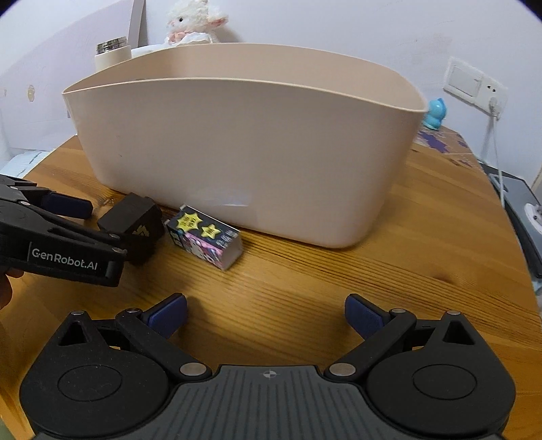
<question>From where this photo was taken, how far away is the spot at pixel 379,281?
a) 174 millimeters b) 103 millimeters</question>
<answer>a)</answer>
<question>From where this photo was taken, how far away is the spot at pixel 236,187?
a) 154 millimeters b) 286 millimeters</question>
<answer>a)</answer>
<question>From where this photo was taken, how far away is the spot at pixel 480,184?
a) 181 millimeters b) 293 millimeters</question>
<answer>b)</answer>
